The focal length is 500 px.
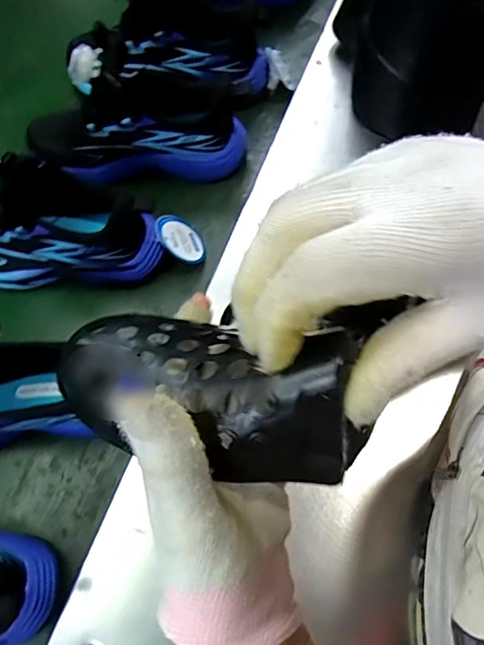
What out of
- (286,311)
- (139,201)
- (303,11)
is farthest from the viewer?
(303,11)

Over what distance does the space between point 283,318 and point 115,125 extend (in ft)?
1.17

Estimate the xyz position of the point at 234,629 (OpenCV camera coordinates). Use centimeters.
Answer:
(-0.3, 11.8, 18.9)

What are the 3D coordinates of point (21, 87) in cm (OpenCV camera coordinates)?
(-25.1, -26.9, 56.6)

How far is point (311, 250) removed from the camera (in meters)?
0.15

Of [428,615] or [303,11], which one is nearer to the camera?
[428,615]

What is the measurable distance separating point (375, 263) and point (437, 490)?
10.00 inches

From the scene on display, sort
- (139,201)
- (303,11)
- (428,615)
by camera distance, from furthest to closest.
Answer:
(303,11), (139,201), (428,615)

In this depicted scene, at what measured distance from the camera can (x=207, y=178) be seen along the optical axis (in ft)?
1.62

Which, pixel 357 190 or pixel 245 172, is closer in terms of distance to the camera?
pixel 357 190

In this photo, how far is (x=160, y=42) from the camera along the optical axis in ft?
1.57

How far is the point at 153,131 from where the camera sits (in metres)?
0.44

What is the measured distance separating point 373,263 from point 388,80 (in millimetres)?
377

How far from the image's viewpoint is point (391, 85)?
450 millimetres

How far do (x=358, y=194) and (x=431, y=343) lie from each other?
56 millimetres

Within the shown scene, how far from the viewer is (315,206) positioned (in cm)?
15.9

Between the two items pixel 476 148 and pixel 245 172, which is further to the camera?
pixel 245 172

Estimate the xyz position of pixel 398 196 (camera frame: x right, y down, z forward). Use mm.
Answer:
(47, -38, 150)

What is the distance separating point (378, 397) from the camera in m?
0.17

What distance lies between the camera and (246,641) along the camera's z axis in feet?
0.63

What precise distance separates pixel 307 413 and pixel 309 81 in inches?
17.48

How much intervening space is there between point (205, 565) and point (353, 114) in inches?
18.17

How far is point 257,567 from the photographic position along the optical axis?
199 millimetres
